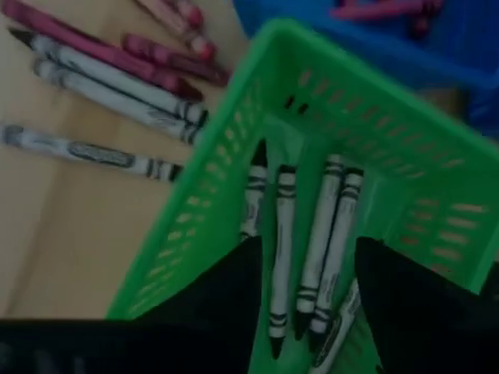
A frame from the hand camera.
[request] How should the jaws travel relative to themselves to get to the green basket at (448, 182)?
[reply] The end effector reaches the green basket at (448, 182) with its fingertips after moving 6.4 cm to the right, 0.9 cm up and 4.8 cm forward.
